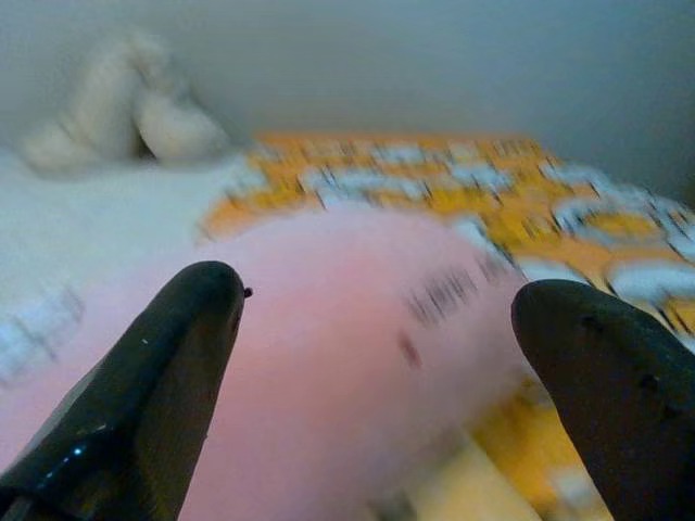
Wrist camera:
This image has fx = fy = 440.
Pixel (352, 442) is at a depth of 210 mm.
From where the picture was taken, pixel (121, 58) is about 1055 mm away.
Weighing pixel (133, 86) against pixel (465, 331) for camera distance, the nearer is pixel (465, 331).
Along the camera's viewing axis, pixel (536, 211) is 755 mm out.
The distance from the camera to pixel (162, 368) is 64 mm.
As the crow flies, pixel (536, 211) to pixel (352, 442) is 654 mm.
